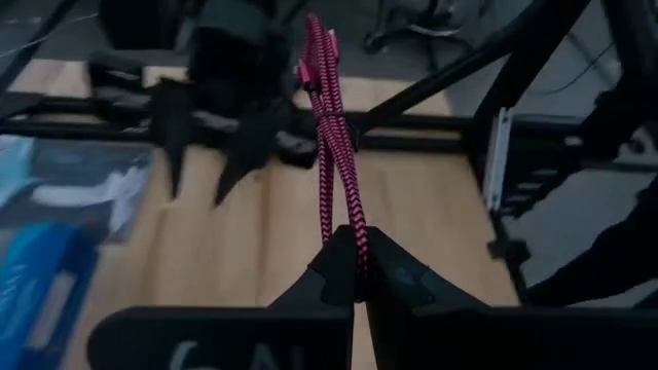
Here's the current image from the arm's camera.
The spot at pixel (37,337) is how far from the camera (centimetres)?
30.6

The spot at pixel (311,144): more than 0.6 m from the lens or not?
No

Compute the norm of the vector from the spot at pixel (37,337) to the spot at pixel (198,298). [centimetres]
14.5

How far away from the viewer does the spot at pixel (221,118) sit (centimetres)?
26.3

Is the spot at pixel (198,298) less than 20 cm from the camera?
No

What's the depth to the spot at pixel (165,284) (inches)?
15.6

